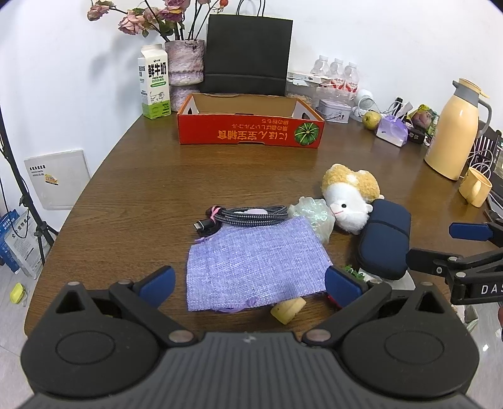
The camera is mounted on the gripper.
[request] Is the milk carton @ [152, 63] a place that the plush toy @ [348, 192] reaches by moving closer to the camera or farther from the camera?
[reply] farther
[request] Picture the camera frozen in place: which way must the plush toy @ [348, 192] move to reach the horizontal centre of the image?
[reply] left
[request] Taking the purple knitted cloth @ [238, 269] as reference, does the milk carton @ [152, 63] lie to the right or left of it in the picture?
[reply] left
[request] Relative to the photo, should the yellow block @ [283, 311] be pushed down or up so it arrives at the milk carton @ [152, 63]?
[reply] up
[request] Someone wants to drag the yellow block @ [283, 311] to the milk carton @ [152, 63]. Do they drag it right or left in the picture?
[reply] left
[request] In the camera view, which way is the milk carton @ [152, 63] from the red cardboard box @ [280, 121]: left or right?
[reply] left
